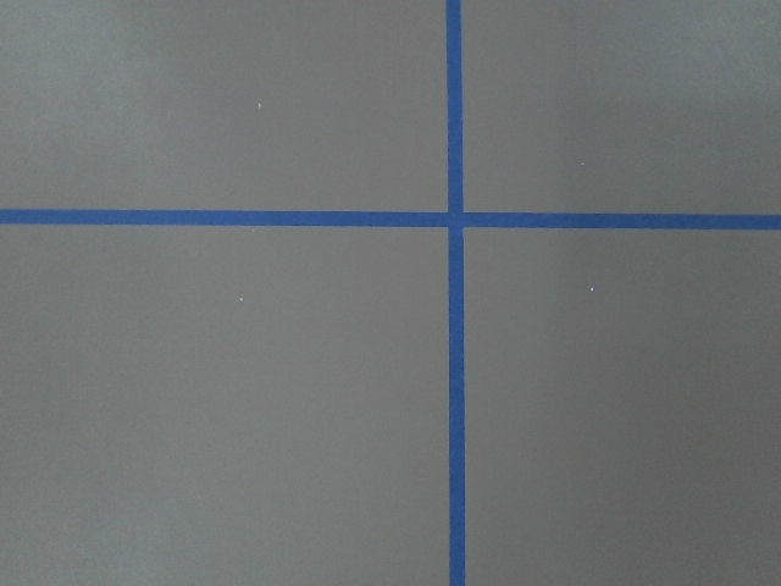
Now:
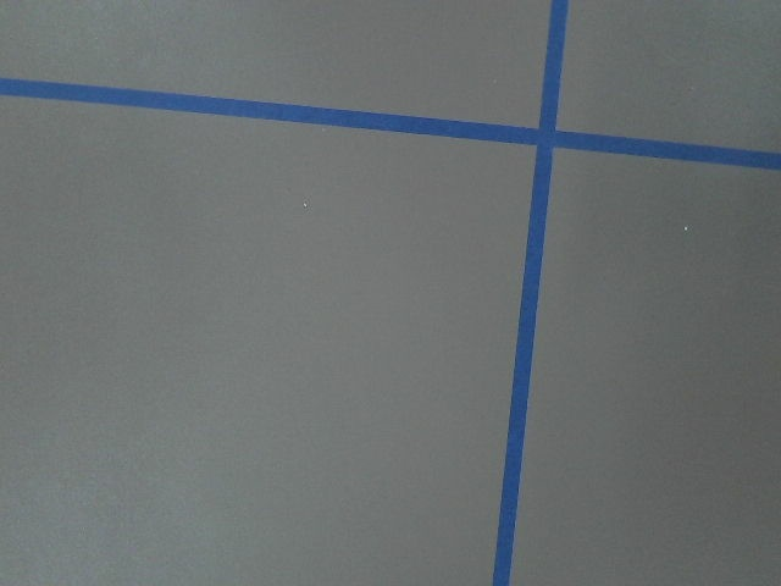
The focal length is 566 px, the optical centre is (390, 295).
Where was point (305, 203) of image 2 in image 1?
[242, 297]
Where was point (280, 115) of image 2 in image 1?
[212, 220]
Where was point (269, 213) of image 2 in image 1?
[208, 309]
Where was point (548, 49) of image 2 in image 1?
[449, 142]
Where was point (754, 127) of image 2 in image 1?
[640, 193]
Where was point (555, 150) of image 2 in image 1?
[465, 230]
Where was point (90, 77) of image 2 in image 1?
[37, 201]
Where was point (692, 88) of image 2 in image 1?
[580, 164]
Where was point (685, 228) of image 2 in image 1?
[589, 289]
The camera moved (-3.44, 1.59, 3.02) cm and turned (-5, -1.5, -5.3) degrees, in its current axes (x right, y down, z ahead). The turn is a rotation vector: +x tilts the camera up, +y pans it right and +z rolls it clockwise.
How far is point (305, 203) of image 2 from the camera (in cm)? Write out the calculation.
In image 1: (242, 297)
Lens distortion: small
With the camera's turn undone = (242, 297) rotated by (5, 1.5, 5.3) degrees = (260, 235)
Shift in x = 260 − 305 = -45 px
Pixels from centre = 260 − 390 = -130 px
Depth = (focal length × move right − pixels from centre × move ahead) / shift = (566 × (-3.44) − (-130) × 3.02) / (-45) = (-1947.04 − (-392.6)) / (-45) = -1554.44 / (-45) = 34.5 cm
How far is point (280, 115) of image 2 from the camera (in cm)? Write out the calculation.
In image 1: (212, 220)
Lens distortion: small
With the camera's turn undone = (212, 220) rotated by (5, 1.5, 5.3) degrees = (235, 154)
Shift in x = 235 − 280 = -45 px
Pixels from centre = 235 − 390 = -155 px
Depth = (focal length × move right − pixels from centre × move ahead) / shift = (566 × (-3.44) − (-155) × 3.02) / (-45) = (-1947.04 − (-468.1)) / (-45) = -1478.94 / (-45) = 32.9 cm
